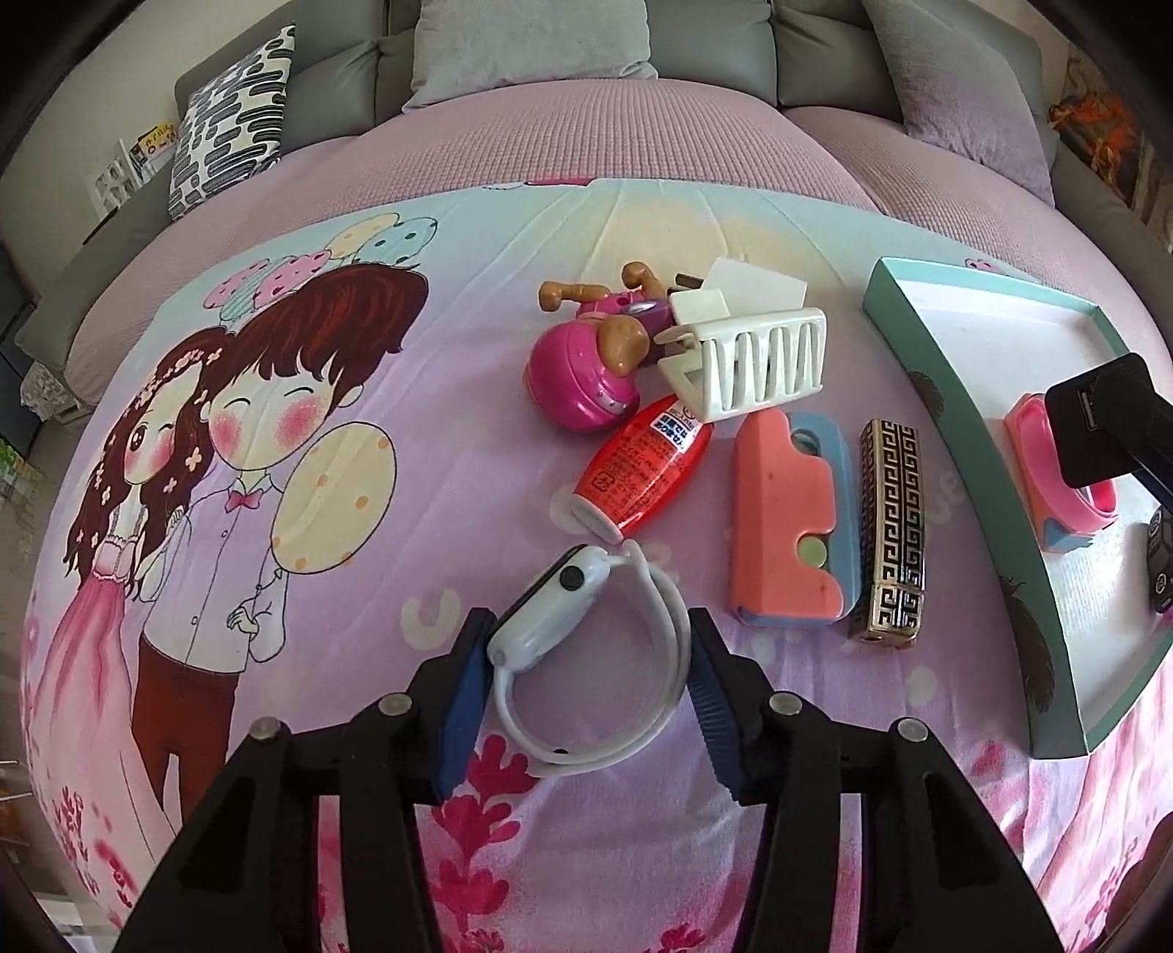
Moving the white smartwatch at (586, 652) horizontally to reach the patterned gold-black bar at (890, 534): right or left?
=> right
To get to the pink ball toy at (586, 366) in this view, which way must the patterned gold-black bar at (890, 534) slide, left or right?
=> left
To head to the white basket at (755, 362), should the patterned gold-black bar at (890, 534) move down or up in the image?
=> up
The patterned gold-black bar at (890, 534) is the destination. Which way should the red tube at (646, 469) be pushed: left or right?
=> right
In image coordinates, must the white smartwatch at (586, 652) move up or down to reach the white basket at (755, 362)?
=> up
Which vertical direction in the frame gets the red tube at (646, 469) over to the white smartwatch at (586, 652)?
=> down
